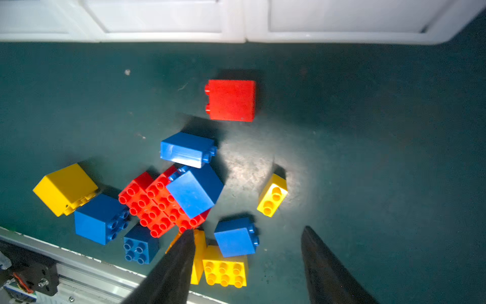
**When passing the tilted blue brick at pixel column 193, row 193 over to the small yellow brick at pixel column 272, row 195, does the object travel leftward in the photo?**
no

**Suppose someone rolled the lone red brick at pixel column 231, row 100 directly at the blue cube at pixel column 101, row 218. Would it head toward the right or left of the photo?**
left

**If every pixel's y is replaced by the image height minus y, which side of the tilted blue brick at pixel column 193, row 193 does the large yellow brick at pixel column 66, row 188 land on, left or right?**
left

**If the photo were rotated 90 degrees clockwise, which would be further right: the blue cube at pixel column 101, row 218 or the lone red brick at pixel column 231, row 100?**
the lone red brick

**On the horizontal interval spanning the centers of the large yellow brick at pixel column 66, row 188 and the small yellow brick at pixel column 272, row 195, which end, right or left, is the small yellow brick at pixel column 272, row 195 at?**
right

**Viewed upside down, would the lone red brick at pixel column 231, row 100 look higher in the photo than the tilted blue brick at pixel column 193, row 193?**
no

